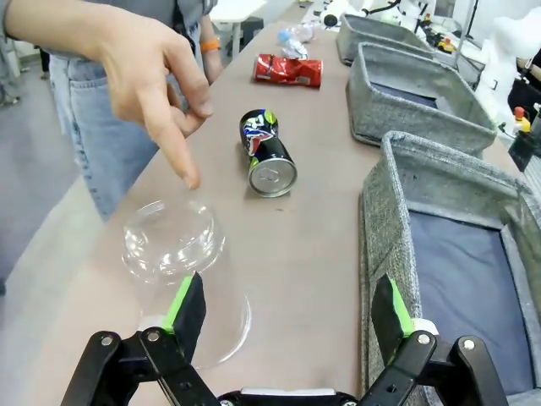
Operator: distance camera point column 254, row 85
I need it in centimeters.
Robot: 52.9 cm
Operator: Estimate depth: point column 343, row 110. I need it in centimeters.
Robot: 48.8 cm
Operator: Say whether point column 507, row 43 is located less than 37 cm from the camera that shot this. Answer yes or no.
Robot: no
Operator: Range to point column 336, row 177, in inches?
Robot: 14.4 in
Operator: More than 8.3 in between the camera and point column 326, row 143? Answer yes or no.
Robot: yes
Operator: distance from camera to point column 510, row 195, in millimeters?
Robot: 304 mm
